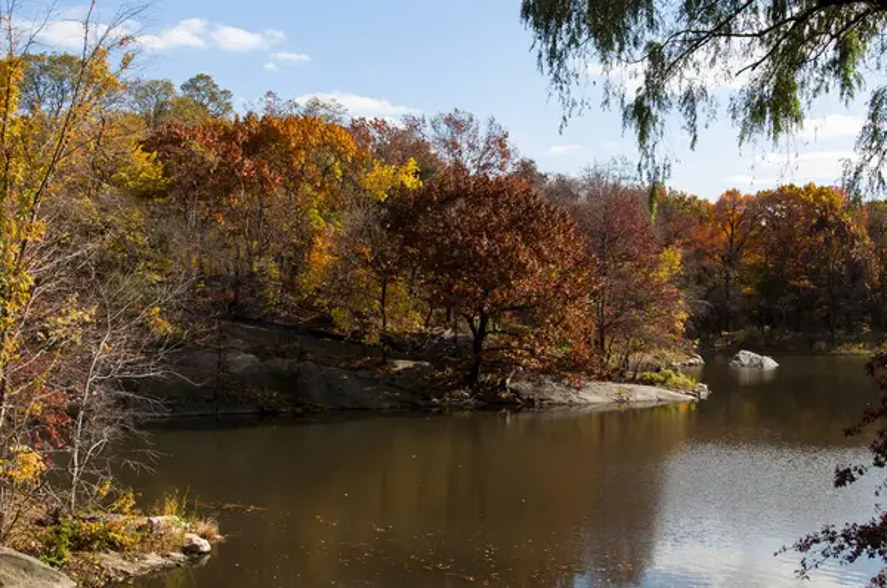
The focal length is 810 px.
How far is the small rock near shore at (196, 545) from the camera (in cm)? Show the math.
Endpoints: (181, 547), (211, 547)
Real size ≈ 38.1 cm
Apparent size = 211 − 181 = 30 px
Distance = focal length × real size / apparent size = 810 × 38.1 / 30 = 1028.7 cm
